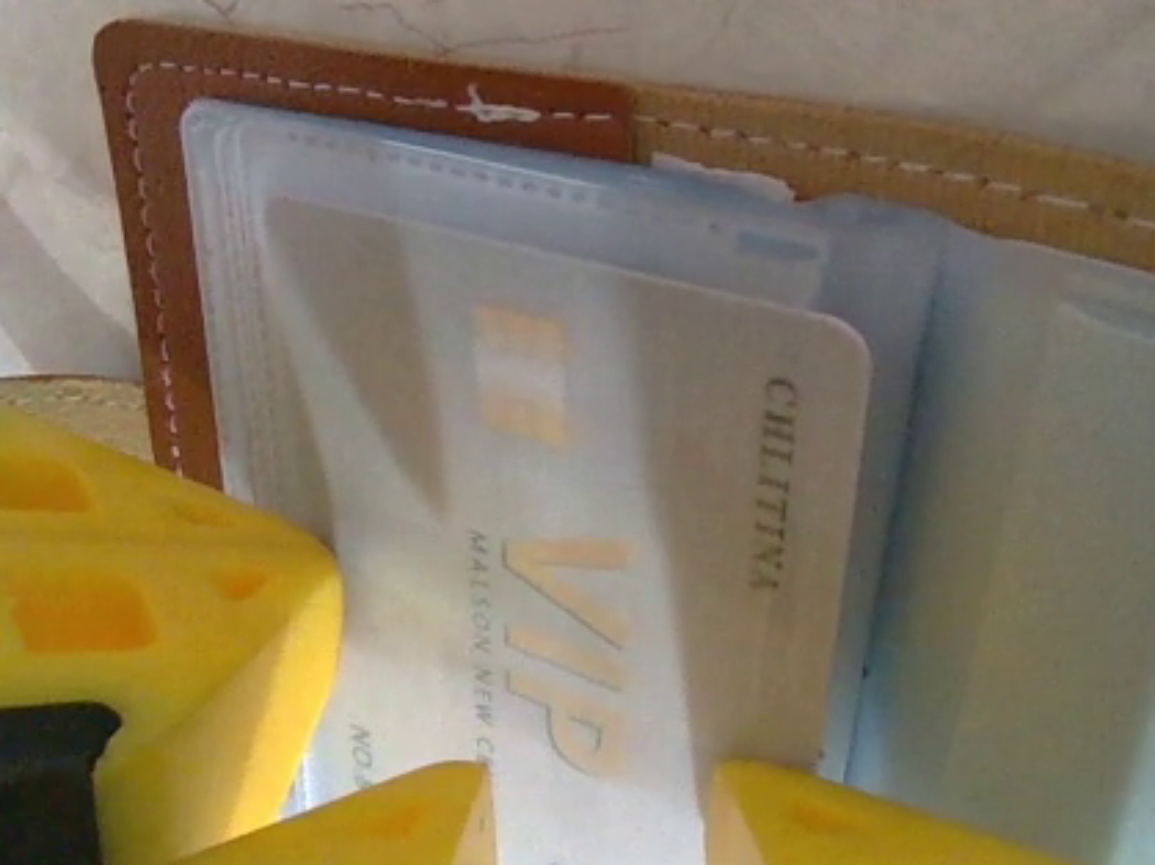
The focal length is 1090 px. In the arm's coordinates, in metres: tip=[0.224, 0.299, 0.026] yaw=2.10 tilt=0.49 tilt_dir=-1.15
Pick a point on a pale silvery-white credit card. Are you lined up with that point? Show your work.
Pale silvery-white credit card: at (629, 544)
Spot straight below the gripper: (634, 775)
Offset right in the image ~ 0.000 m
Offset up in the image ~ 0.023 m
Image right, in the arm's axes = (cos(yaw), sin(yaw)) = (cos(2.10), sin(2.10)) = (-0.505, 0.863)
Image up, in the arm's axes = (-sin(yaw), cos(yaw)) = (-0.863, -0.505)
Move = offset right * image right + offset up * image up = 0.000 * (-0.505, 0.863) + 0.023 * (-0.863, -0.505) = (-0.020, -0.012) m
Goal = tip + move = (0.224, 0.299) + (-0.020, -0.012) = (0.204, 0.287) m
Length of the move = sqrt((-0.020)**2 + (-0.012)**2) = 0.023 m
Lined up (within 0.02 m)? 0.023 >= 0.02, so no
